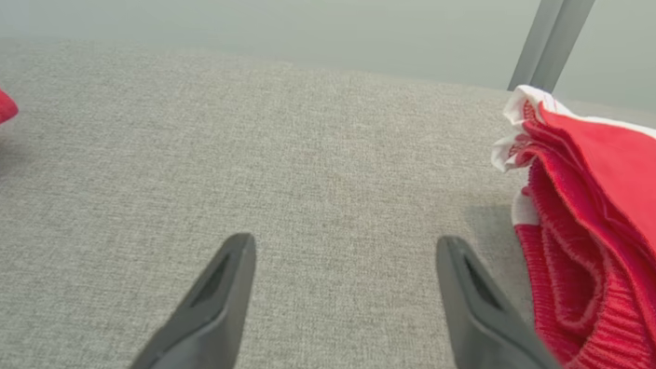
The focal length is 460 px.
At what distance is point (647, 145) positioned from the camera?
0.192 m

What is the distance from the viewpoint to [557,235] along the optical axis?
0.168 meters

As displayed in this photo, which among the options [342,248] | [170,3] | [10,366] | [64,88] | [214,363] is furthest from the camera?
[170,3]

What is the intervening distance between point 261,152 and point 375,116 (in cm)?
9.0

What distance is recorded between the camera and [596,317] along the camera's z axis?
0.140 meters

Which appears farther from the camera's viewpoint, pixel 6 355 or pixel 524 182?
pixel 524 182

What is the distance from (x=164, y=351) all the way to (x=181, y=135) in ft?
0.672

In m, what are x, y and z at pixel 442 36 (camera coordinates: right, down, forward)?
(0.160, -0.206, 0.657)

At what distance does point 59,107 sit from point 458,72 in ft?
1.825

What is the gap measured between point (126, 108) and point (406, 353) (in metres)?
0.220

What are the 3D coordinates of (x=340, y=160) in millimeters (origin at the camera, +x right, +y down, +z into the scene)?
(7, -13, 256)

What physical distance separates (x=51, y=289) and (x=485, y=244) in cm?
18.6

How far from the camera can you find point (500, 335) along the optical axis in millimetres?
74

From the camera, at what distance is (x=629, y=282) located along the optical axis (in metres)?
0.135

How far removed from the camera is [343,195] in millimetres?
232

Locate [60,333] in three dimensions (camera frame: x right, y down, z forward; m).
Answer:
(-0.095, 0.053, 0.156)

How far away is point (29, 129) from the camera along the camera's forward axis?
252 millimetres

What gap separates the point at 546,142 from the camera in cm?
18.2

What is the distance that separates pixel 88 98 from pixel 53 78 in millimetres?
43

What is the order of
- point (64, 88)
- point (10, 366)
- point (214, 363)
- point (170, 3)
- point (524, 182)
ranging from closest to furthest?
point (214, 363) < point (10, 366) < point (524, 182) < point (64, 88) < point (170, 3)

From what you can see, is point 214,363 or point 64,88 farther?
point 64,88

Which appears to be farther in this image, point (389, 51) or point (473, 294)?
point (389, 51)

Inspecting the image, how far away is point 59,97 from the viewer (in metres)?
0.285
